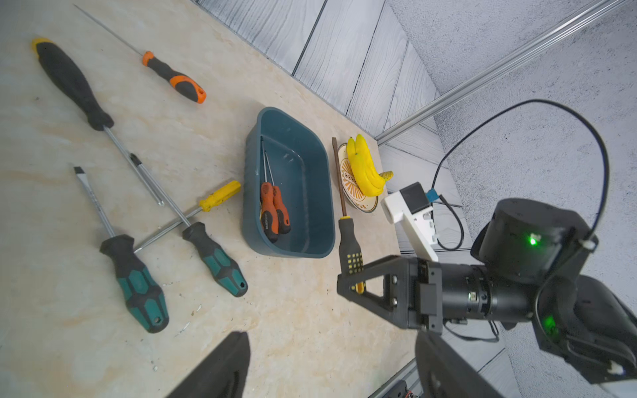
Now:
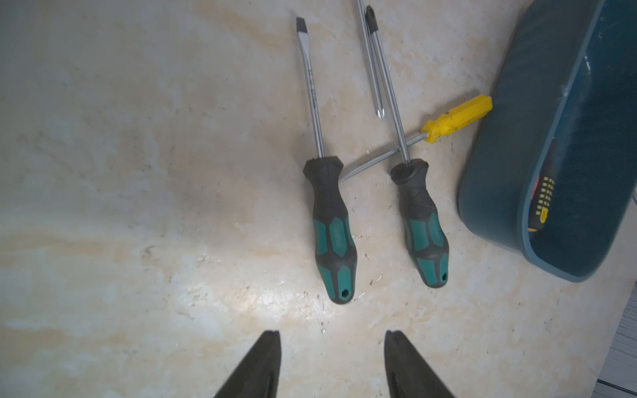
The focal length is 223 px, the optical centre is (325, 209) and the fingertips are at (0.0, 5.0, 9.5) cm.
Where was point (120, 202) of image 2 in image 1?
out of view
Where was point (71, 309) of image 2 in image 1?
out of view
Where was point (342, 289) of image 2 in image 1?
[154, 317]
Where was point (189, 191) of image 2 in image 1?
out of view
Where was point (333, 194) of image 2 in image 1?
[128, 256]
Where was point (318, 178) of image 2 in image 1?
[112, 251]
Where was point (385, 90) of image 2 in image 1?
[158, 191]
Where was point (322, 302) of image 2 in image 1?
[147, 343]
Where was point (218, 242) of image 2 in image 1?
[18, 327]
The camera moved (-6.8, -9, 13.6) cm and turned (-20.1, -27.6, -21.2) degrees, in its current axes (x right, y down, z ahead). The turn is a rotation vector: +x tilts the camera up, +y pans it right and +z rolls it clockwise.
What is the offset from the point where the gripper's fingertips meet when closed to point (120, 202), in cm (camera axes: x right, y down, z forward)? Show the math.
Same point in image 1: out of view, so can't triangulate
Estimated depth ≈ 12.3 cm
Right of the camera = (x − centre x) × depth / focal length = (120 − 325) × 12.3 / 223 = -11.3 cm
Down from the camera = (y − centre y) × depth / focal length = (202 − 209) × 12.3 / 223 = -0.4 cm
From the fingertips = (right, down, depth) − fingertips = (-11.3, -0.4, 12.3) − (0.0, 5.0, 9.5) = (-11.3, -5.4, 2.8) cm
Is that point where the fingertips would close? no
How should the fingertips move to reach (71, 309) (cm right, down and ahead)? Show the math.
Same point in image 1: out of view, so can't triangulate
Estimated depth ≈ 12.2 cm
Right of the camera ≈ -14.0 cm
Down from the camera ≈ 5.1 cm
From the fingertips = (right, down, depth) − fingertips = (-14.0, 5.1, 12.2) − (0.0, 5.0, 9.5) = (-14.0, 0.1, 2.7) cm
Is that point where the fingertips would close? no
